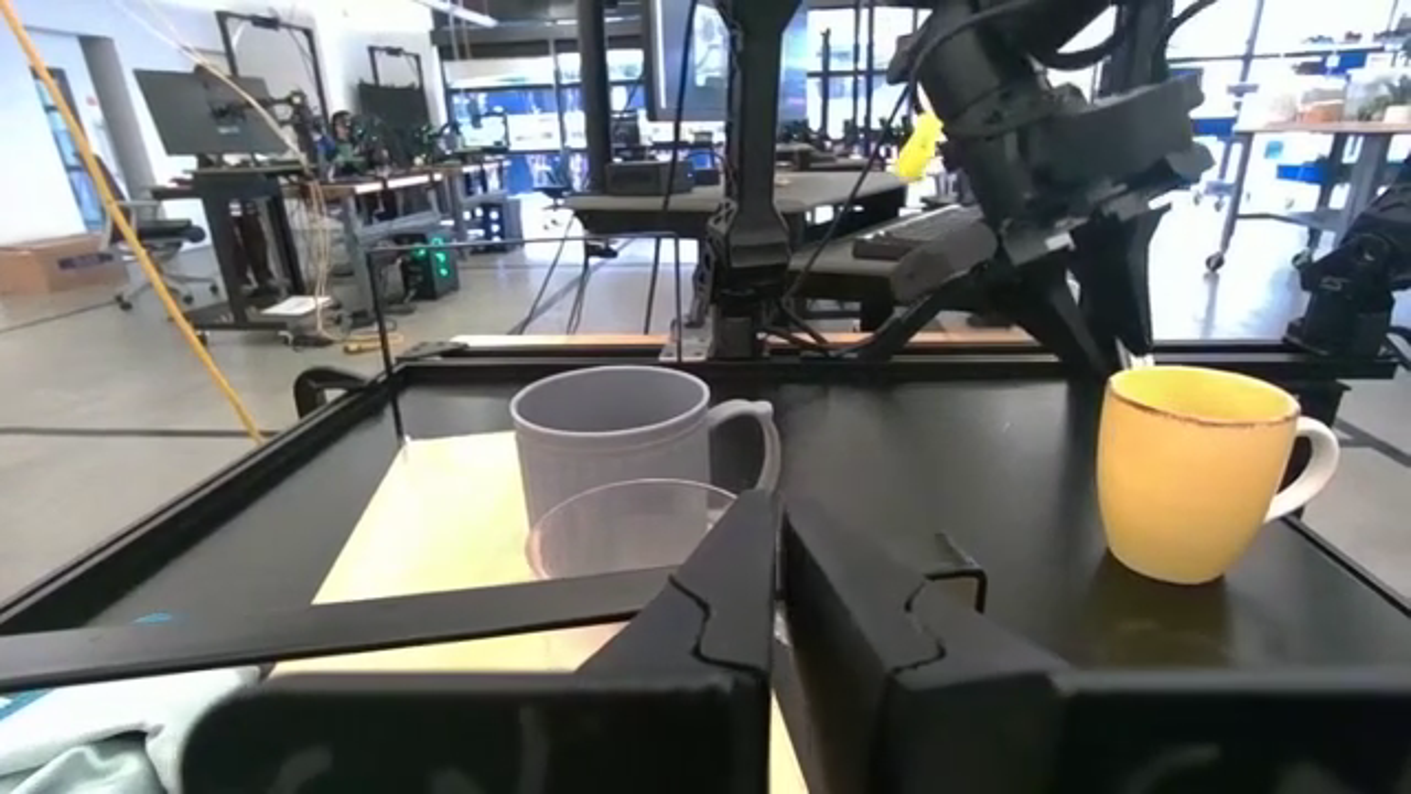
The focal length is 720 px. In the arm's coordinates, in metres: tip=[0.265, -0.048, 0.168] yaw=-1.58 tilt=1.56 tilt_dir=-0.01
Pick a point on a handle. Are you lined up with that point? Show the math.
Handle: at (1306, 486)
Going straight down, the gripper lands: below the picture
Error right in the picture: about 0.317 m
Error up in the picture: about 0.258 m
Picture right, in the arm's axes = (cos(yaw), sin(yaw)) = (cos(-1.58), sin(-1.58)) = (-0.009, -1.000)
Picture up, in the arm's axes = (-sin(yaw), cos(yaw)) = (1.000, -0.009)
Move = error right * picture right + error up * picture up = 0.317 * (-0.009, -1.000) + 0.258 * (1.000, -0.009) = (0.255, -0.319) m
Goal = tip + move = (0.265, -0.048) + (0.255, -0.319) = (0.520, -0.367) m
Distance to move = sqrt(0.255^2 + (-0.319)^2) = 0.408 m
Lined up (within 0.02 m)? 0.408 >= 0.02, so no
